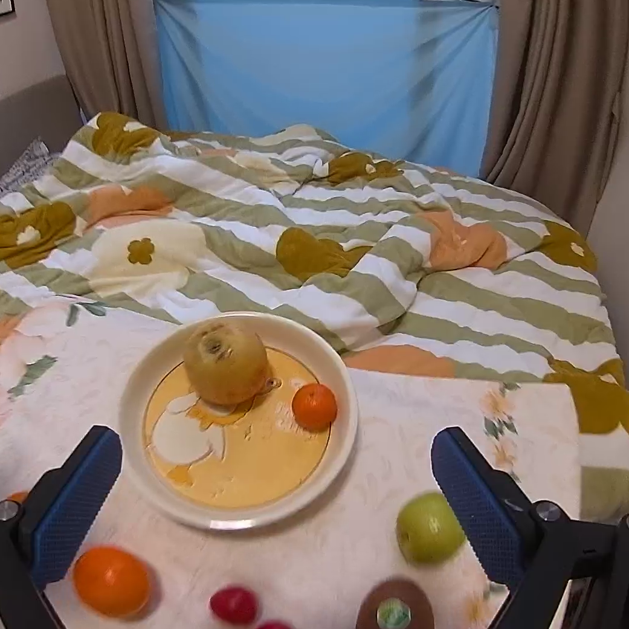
Input: Which of the green apple and the plate is at the greater distance from the camera?
Output: the plate
Input: Wider than 30 mm? I mean the large yellow-green fruit.
Output: yes
Input: Give me the width of the small mandarin, please.
Output: 36 mm
Input: the depth at the kiwi?
Output: 167 mm
Input: Tell me which of the small mandarin and the orange sits nearer to the lens.
Output: the orange
Input: Measure the small mandarin near (314,406) to the kiwi near (394,618), straight line.
Output: 173 mm
